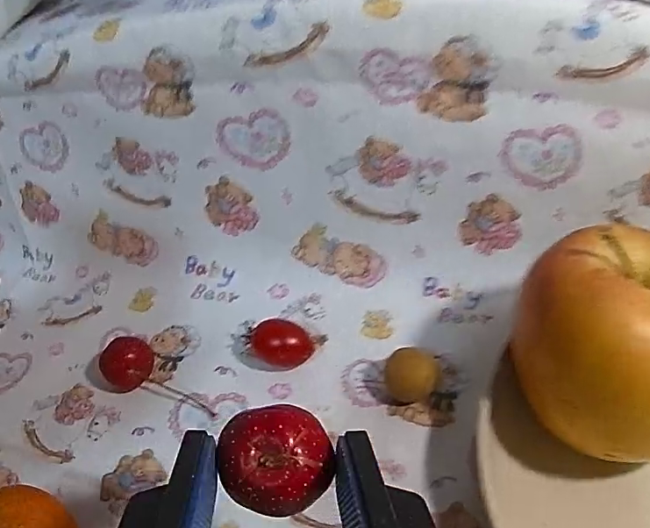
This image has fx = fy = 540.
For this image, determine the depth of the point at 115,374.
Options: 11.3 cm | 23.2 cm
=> 23.2 cm
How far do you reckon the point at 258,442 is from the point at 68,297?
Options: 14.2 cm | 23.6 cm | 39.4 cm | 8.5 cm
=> 23.6 cm
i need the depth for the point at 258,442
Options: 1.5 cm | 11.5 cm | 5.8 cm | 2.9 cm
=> 11.5 cm
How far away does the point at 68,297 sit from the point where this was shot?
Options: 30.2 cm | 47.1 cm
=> 30.2 cm
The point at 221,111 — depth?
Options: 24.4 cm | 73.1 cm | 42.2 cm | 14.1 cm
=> 24.4 cm
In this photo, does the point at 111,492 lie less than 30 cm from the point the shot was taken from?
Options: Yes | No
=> Yes
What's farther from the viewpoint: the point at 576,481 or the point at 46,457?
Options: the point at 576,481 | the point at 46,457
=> the point at 46,457
